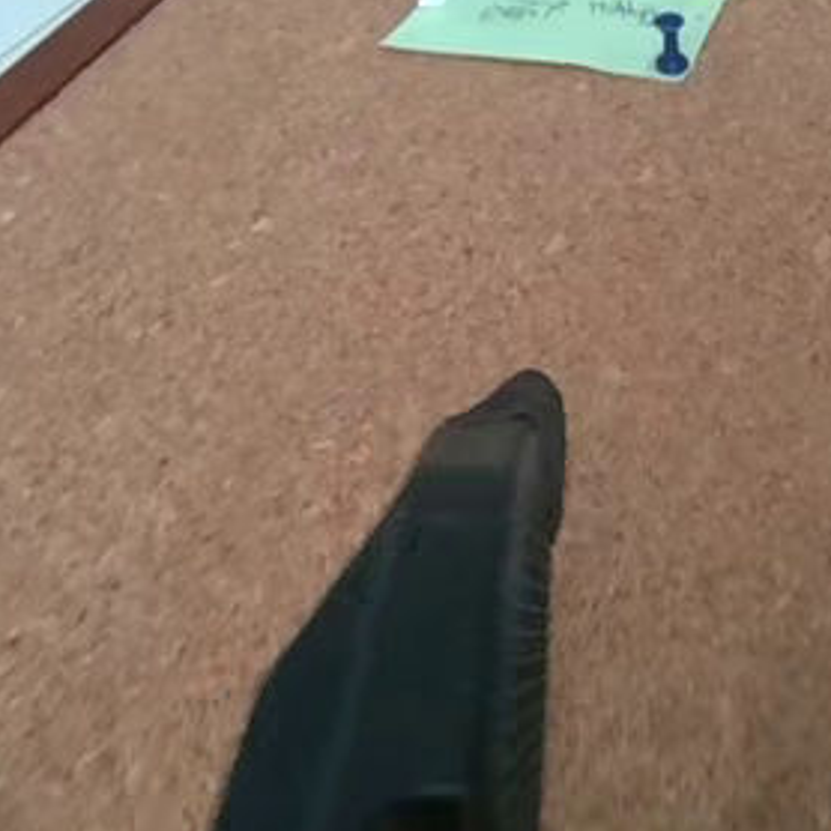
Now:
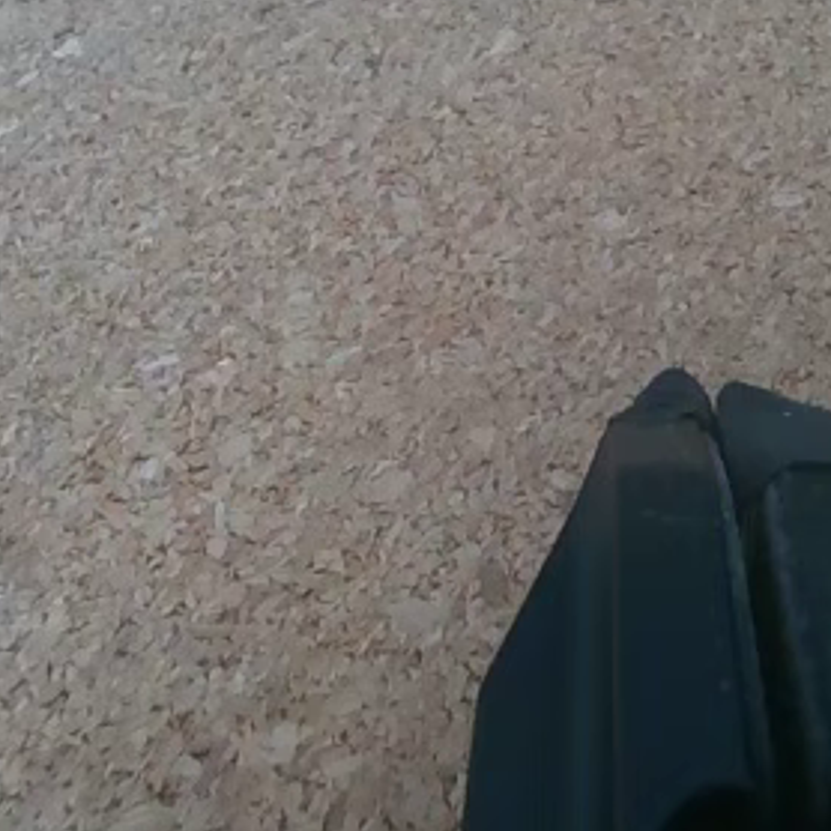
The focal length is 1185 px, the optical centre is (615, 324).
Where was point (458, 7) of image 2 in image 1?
[528, 215]
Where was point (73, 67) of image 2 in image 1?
[265, 238]
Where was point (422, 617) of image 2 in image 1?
hidden
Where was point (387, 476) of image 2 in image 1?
hidden
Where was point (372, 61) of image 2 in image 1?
[467, 250]
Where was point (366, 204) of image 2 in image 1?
[458, 350]
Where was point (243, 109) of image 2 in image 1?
[380, 277]
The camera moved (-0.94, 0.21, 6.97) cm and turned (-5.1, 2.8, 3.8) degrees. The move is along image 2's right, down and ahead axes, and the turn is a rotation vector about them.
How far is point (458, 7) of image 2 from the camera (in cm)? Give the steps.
Same point in image 1: (528, 215)
Lens distortion: small
Without the rotation = (528, 215) rotated by (5.1, -2.8, -3.8) degrees = (457, 115)
Disparity in y = 115 - 7 = 108 px
Pixels from centre = 115 - 324 = -209 px
Depth = (focal length × move down - pixels from centre × move ahead) / disparity = (1185 × 0.21 - (-209) × 6.97) / 108 = (248.85 - (-1456.73)) / 108 = 1705.58 / 108 = 15.8 cm
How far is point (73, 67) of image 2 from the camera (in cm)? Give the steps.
Same point in image 1: (265, 238)
Lens distortion: small
Without the rotation = (265, 238) rotated by (5.1, -2.8, -3.8) degrees = (189, 155)
Disparity in x = 189 - 73 = 116 px
Pixels from centre = 189 - 615 = -426 px
Depth = (focal length × move right - pixels from centre × move ahead) / disparity = (1185 × (-0.94) - (-426) × 6.97) / 116 = (-1113.9 - (-2969.22)) / 116 = 1855.32 / 116 = 16.0 cm
